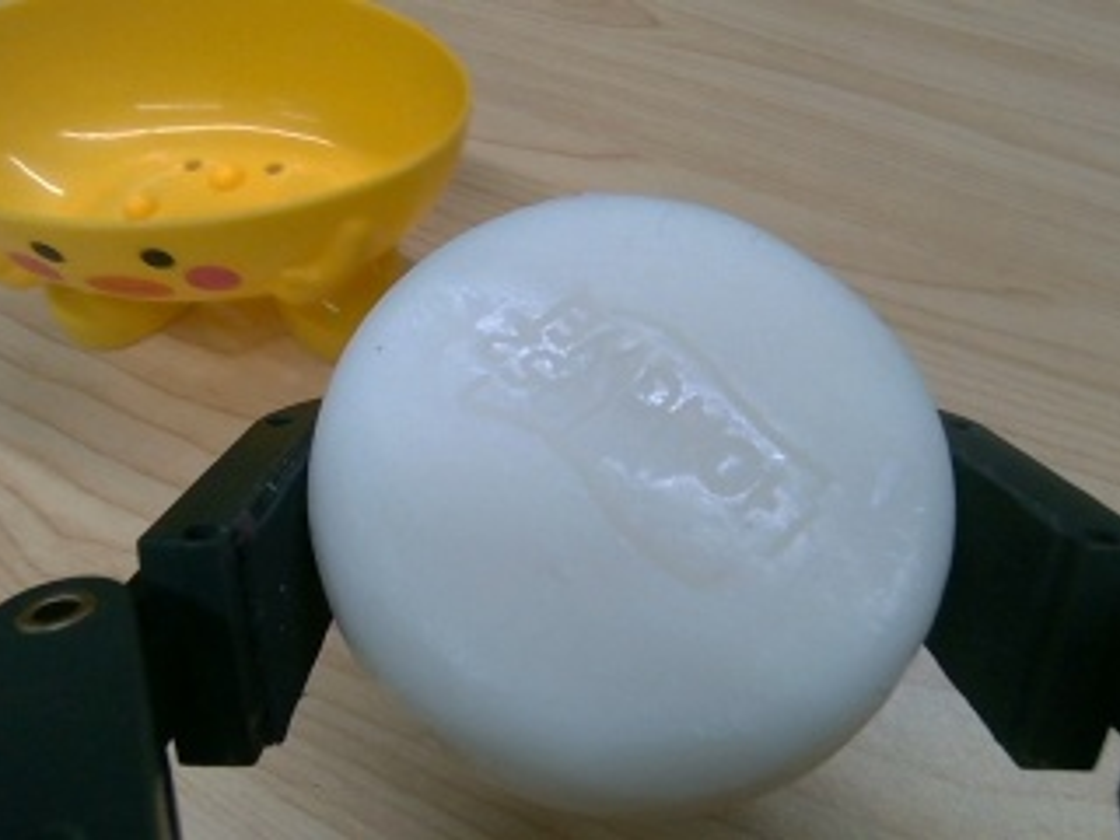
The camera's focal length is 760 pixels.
The round white embossed soap bar: how wide?
6.0 centimetres
Find the depth of the round white embossed soap bar.
6.9 centimetres
What is the distance between the round white embossed soap bar @ (631, 477) and the yellow bowl @ (162, 155), measured point to point?
17.0 centimetres
